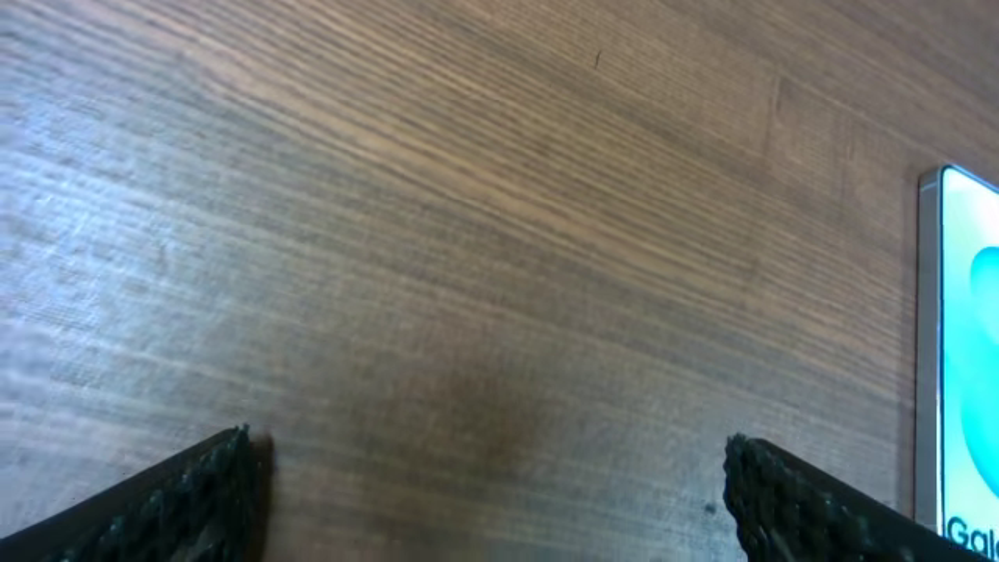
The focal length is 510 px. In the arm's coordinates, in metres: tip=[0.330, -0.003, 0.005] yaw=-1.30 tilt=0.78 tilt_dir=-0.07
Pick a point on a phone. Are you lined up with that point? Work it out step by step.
Phone: at (959, 200)
Where the gripper would land, going straight down: (462, 454)
Gap right in the image: about 0.191 m
Gap up in the image: about 0.090 m
Image right, in the arm's axes = (cos(yaw), sin(yaw)) = (cos(-1.30), sin(-1.30)) = (0.267, -0.964)
Image up, in the arm's axes = (-sin(yaw), cos(yaw)) = (0.964, 0.267)
Move = gap right * image right + gap up * image up = 0.191 * (0.267, -0.964) + 0.090 * (0.964, 0.267) = (0.138, -0.160) m
Goal = tip + move = (0.330, -0.003) + (0.138, -0.160) = (0.468, -0.163) m
Distance to move = sqrt(0.138^2 + (-0.160)^2) = 0.211 m
Lined up (within 0.02 m)? 0.211 >= 0.02, so no
